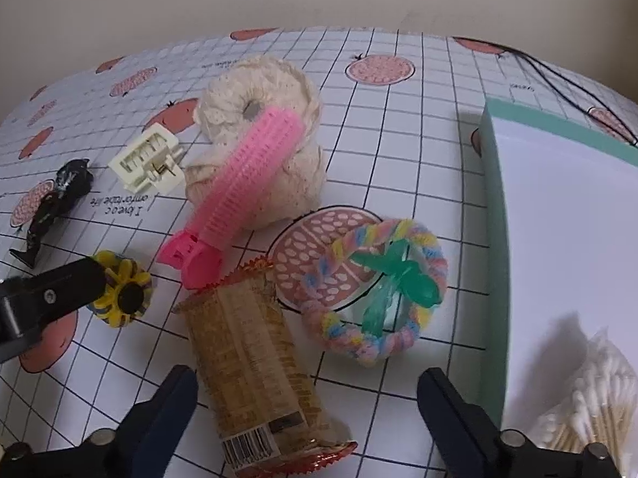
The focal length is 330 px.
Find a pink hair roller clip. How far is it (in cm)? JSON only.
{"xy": [233, 189], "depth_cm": 15.9}
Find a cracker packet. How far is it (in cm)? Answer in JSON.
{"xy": [261, 374], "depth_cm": 12.7}
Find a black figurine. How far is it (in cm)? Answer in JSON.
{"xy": [52, 211], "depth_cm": 20.3}
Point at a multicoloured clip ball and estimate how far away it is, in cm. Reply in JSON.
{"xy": [122, 290], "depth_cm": 15.5}
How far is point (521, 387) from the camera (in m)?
0.127
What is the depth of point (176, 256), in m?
0.172
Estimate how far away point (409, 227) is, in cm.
15.2
